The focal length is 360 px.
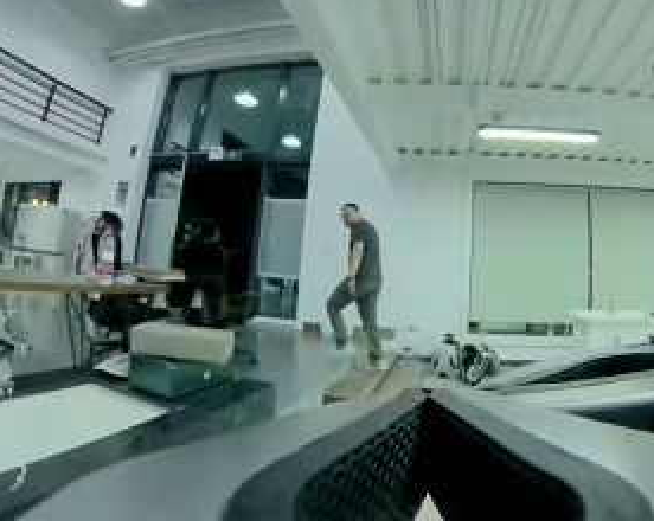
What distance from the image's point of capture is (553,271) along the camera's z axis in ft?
13.75

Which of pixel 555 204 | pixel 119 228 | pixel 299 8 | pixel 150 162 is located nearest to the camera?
pixel 299 8

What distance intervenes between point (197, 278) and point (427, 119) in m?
2.80

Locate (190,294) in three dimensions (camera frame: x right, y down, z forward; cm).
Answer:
(-115.3, 29.8, 307.9)

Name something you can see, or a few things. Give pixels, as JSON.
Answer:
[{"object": "person", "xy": [361, 282]}]

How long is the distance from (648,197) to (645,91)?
2.47 metres

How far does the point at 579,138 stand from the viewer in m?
2.70

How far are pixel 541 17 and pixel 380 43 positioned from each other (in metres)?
1.22

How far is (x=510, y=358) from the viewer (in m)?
4.30

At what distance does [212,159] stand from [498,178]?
178.85 inches

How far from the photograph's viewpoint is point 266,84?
5742 millimetres

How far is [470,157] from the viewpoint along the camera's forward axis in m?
4.54

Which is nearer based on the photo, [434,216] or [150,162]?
[434,216]

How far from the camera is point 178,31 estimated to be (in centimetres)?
565.1

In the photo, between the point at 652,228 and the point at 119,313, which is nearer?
the point at 119,313

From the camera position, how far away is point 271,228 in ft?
18.10

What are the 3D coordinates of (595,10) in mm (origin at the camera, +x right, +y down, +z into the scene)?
(1626, -1588, 1495)

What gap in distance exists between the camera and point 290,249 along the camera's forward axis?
5.40m
